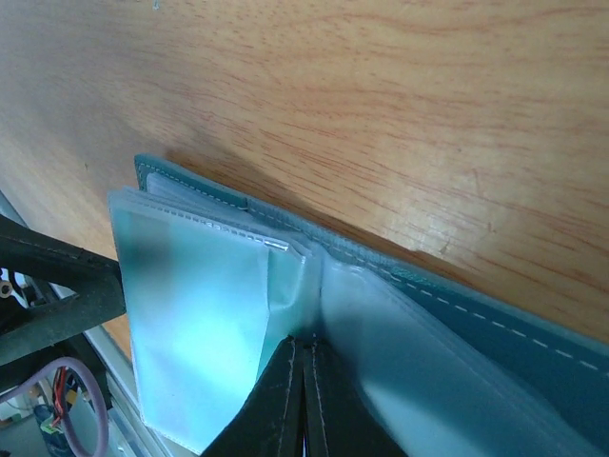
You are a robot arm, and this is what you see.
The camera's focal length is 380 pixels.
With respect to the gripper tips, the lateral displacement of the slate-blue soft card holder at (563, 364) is 1.5 inches right.
